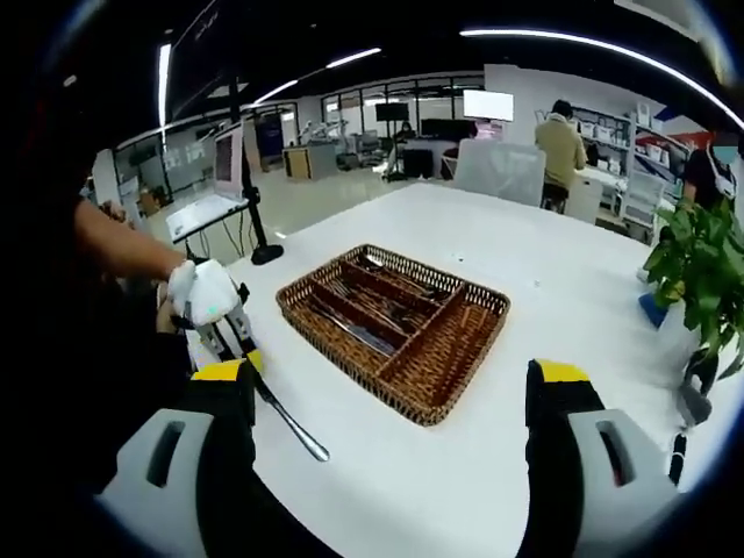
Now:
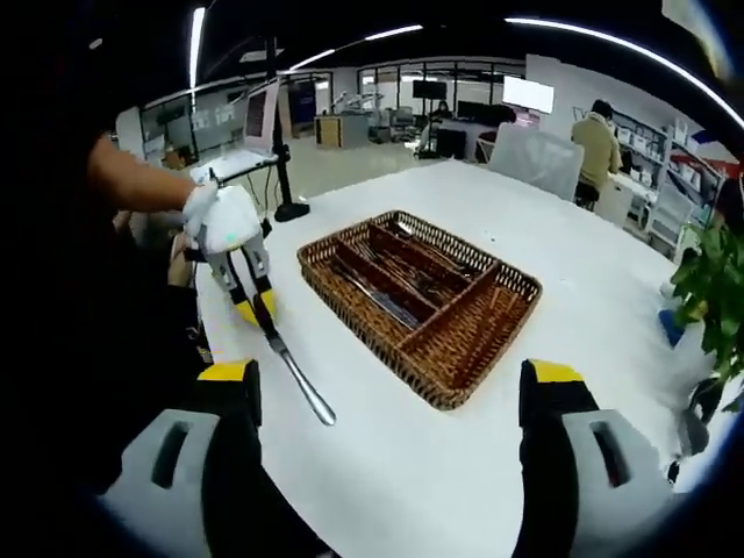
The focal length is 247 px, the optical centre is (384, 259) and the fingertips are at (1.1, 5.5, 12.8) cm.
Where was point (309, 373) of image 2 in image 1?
[299, 415]
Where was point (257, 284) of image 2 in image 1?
[242, 345]
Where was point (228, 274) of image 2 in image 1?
[215, 339]
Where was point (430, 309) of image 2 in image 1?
[402, 337]
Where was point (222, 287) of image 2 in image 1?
[211, 351]
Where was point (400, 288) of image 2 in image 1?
[373, 321]
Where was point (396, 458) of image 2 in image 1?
[388, 475]
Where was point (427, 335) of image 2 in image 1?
[404, 360]
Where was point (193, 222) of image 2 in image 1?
[179, 301]
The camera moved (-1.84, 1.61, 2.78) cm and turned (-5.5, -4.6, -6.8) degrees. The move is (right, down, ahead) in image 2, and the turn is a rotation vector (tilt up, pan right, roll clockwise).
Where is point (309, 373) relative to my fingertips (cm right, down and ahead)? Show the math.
Same point in image 1: (299, 415)
Lens distortion: too large to triangulate
Estimated depth ≈ 28.2 cm
Right of the camera ≈ -9.6 cm
Down from the camera ≈ 14.6 cm
From the fingertips = (right, down, depth) − fingertips = (-9.6, 14.6, 28.2) − (1.1, 5.5, 12.8) = (-10.7, 9.1, 15.4) cm
Would closing now pinch that exact spot? no
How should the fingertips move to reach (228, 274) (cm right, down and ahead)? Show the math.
Same point in image 1: (215, 339)
Lens distortion: too large to triangulate
Estimated depth ≈ 26.7 cm
Right of the camera ≈ -19.8 cm
Down from the camera ≈ 1.9 cm
From the fingertips = (right, down, depth) − fingertips = (-19.8, 1.9, 26.7) − (1.1, 5.5, 12.8) = (-20.9, -3.6, 13.9) cm
Would closing now pinch that exact spot? no
